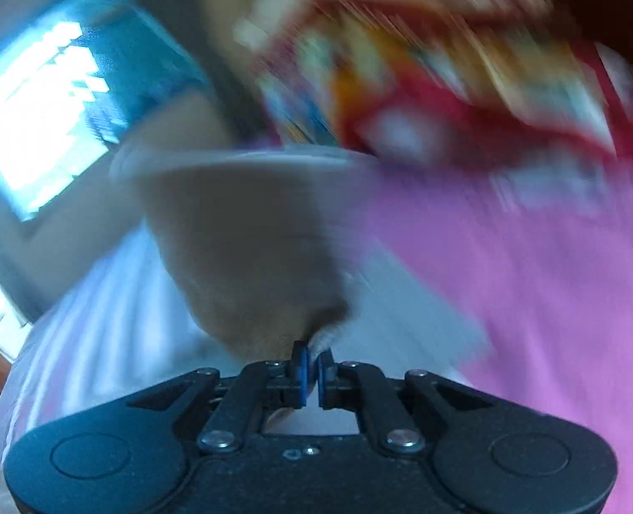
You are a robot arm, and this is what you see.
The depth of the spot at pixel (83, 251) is 63.4 inches.
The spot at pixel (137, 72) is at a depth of 65.8 inches.
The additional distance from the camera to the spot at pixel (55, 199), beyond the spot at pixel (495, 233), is 47.9 inches.
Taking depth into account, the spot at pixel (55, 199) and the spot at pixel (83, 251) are 16.3 inches apart.
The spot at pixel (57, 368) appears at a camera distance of 19.0 inches.
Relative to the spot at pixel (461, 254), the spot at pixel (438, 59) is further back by 2.5 inches.
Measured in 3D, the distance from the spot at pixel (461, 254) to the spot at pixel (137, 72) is 94.9 inches.
